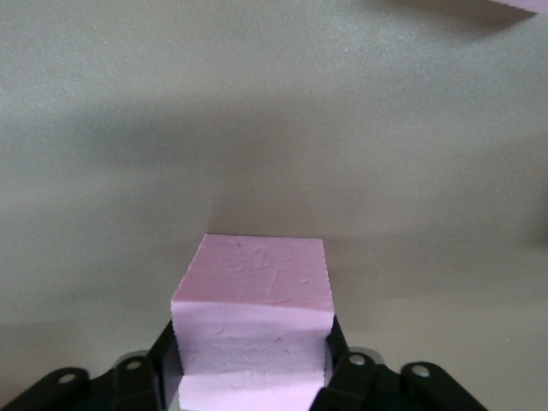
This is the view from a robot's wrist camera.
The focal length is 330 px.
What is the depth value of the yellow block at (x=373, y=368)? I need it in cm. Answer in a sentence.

There isn't a yellow block in this view.

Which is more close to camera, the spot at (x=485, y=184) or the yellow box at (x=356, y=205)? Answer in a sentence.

There isn't a yellow box in this view.

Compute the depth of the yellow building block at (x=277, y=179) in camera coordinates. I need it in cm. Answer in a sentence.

I don't see any yellow building block in this image.

At which pixel can you see a pink block, and how far away, in cm?

(x=253, y=322), 12.4 cm

